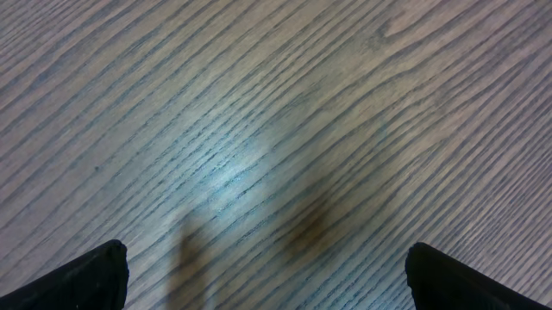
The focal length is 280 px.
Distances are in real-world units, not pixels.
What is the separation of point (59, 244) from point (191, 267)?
0.072 metres

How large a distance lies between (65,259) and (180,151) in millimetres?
82

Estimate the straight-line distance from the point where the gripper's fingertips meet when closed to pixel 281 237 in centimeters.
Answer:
5.4

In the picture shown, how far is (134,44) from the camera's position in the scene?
0.162 m

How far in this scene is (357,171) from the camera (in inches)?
6.00

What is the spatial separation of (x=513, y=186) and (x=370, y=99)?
0.091 m

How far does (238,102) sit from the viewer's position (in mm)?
158

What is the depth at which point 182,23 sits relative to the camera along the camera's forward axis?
0.540 feet

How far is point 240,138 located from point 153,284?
89 millimetres

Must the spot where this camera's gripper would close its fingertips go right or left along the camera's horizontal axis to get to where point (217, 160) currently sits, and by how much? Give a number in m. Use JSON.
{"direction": "left", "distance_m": 0.030}

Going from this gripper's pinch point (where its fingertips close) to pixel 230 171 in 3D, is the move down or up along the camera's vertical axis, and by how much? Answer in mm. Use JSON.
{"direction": "up", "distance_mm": 25}

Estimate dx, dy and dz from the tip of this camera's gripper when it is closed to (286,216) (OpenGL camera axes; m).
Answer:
(0.007, 0.001, -0.054)

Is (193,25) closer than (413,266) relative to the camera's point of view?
No

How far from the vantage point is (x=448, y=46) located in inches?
6.42

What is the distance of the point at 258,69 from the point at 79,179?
0.116 meters

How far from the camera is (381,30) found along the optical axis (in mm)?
164

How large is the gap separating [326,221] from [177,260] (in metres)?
0.081

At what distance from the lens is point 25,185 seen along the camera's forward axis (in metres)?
0.150

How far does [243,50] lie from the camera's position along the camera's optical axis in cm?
16.2

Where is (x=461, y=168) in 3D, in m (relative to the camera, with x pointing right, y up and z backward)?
(0.104, -0.008, -0.153)

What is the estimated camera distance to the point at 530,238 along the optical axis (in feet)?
0.485

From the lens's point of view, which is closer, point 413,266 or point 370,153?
point 413,266

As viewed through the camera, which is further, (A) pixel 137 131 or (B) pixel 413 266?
(A) pixel 137 131

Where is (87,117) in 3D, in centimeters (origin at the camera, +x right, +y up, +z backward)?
(-10.5, 2.0, -15.6)

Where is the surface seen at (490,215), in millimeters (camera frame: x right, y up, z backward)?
(117, -33, -149)
